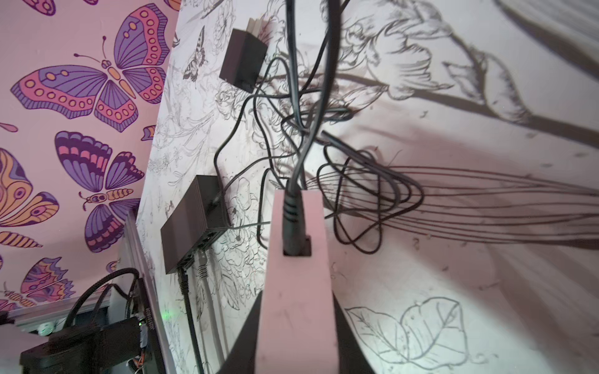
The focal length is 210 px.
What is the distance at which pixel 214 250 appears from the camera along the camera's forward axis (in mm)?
264

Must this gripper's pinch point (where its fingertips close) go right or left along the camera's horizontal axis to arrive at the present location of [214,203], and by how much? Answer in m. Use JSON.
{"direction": "left", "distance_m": 0.088}

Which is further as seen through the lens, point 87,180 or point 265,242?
point 87,180

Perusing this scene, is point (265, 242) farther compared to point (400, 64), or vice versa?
point (265, 242)

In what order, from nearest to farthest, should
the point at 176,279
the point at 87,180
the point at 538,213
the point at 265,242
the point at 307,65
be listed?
the point at 538,213 → the point at 307,65 → the point at 265,242 → the point at 176,279 → the point at 87,180

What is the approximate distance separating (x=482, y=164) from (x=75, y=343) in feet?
1.706

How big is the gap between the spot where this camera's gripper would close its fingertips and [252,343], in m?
0.033

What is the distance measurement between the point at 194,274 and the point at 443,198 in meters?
0.307

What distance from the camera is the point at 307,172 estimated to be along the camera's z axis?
17.3 cm

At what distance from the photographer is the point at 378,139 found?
136mm

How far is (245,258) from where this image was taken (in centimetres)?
22.2

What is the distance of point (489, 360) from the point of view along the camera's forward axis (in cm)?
9.6

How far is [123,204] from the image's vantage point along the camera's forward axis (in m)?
0.572

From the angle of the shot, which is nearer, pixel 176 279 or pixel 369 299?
pixel 369 299

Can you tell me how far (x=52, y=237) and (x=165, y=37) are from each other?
0.517 meters

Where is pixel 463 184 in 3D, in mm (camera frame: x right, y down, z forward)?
(85, 1, 106)

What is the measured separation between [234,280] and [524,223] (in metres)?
0.232

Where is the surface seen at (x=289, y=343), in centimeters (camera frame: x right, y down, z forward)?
(-0.1, 4.2, 5.8)

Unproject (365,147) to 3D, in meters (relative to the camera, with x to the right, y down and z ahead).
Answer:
(0.048, -0.021, 0.141)

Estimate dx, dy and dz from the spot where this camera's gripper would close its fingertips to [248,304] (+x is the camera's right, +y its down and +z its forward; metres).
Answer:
(-0.045, 0.066, 0.119)

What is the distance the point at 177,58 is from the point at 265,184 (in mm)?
342

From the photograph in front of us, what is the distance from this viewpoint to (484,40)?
0.342 ft

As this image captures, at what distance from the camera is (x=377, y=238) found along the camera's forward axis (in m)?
0.132

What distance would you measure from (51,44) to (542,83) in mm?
633

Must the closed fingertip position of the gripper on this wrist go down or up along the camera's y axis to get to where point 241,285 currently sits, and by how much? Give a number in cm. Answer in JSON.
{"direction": "down", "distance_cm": 5.2}

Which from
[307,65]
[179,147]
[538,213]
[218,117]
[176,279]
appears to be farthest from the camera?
[179,147]

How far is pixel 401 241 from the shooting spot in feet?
0.403
